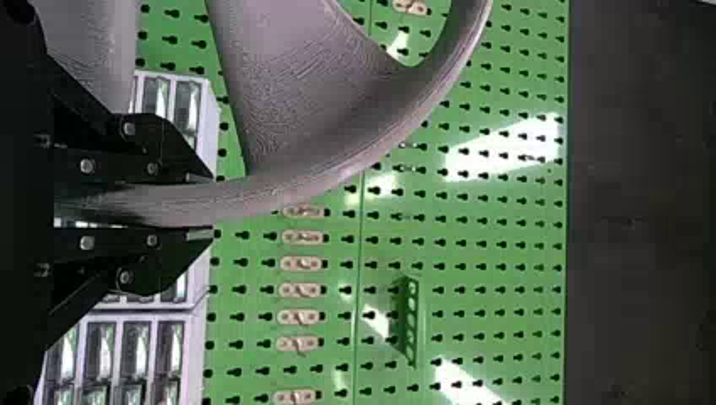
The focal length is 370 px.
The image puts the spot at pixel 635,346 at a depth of 95.0 cm.
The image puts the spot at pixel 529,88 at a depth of 82.8 cm.
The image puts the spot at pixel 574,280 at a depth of 91.6 cm.
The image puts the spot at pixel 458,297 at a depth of 76.1 cm.
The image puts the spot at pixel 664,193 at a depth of 99.3 cm.
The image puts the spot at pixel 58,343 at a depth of 45.3 cm.
